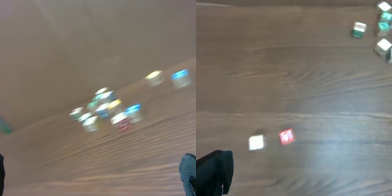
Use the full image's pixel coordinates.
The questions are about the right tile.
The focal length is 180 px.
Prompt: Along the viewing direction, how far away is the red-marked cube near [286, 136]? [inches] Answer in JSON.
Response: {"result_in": 16.3}

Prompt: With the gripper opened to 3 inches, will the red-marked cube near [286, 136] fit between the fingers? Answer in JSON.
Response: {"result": true}

